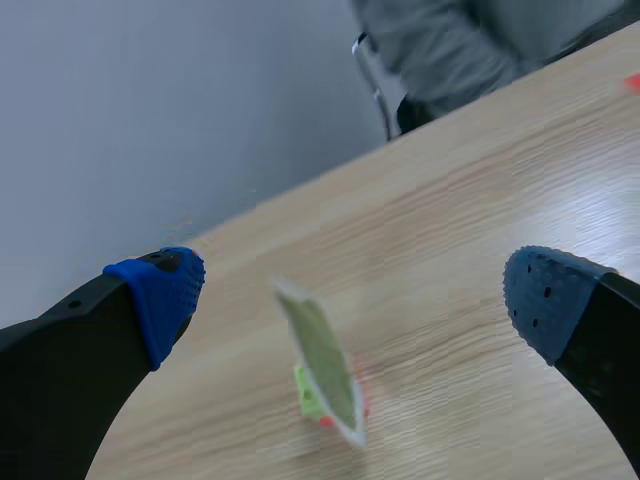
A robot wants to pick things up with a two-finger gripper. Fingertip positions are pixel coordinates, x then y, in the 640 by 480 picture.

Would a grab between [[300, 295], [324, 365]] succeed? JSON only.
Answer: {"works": false, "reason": "finger_hits_object"}

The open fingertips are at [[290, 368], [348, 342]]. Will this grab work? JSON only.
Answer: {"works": true}

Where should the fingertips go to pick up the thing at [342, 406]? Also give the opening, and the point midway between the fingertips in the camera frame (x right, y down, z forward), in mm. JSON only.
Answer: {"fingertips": [[292, 359], [341, 332]], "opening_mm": 35, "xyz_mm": [-4, 60, 239]}

